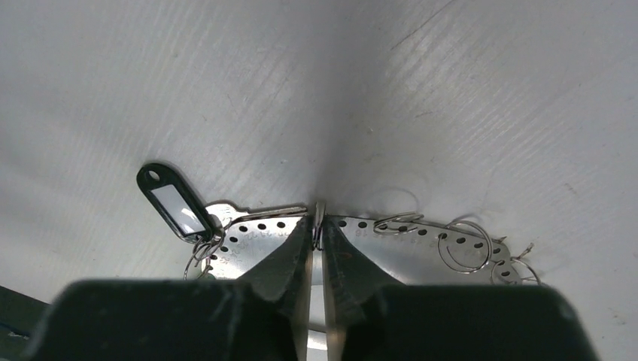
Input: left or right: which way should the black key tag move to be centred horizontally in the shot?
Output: Right
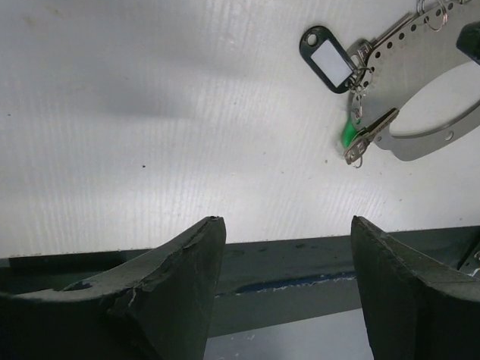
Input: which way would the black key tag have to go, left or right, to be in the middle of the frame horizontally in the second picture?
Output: Left
